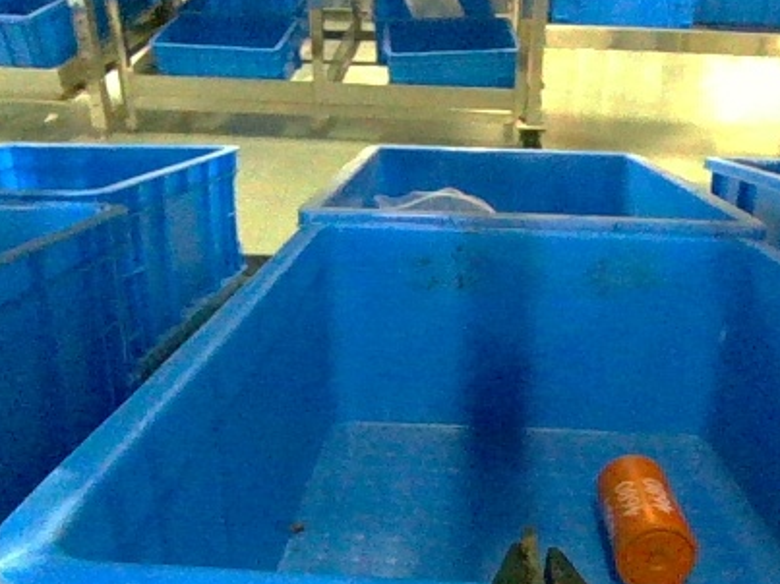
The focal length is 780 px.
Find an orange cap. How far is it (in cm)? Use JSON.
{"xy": [645, 517], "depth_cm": 41.3}
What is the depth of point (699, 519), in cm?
50.1
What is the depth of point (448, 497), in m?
0.51
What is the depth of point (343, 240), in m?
0.55
